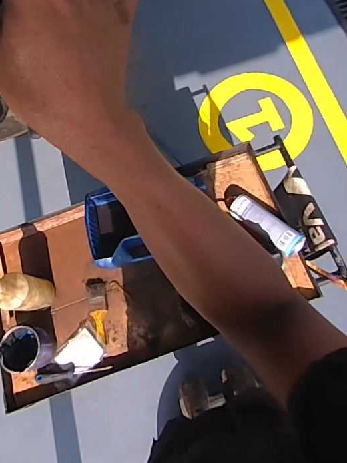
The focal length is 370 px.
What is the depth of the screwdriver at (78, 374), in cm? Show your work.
Opposite edges: (36, 373), (110, 370)
Real span across the view: about 18.2 cm
Span in pixels = sqrt((110 - 36)^2 + (373 - 370)^2) = 74 px
Depth = focal length * real span / span in pixels = 370 * 18.2 / 74 = 91.0 cm
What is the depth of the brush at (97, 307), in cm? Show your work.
Opposite edges: (99, 278), (103, 344)
Real span across the view: about 17.4 cm
Span in pixels = sqrt((103 - 99)^2 + (344 - 278)^2) = 66 px
Depth = focal length * real span / span in pixels = 370 * 17.4 / 66 = 97.5 cm
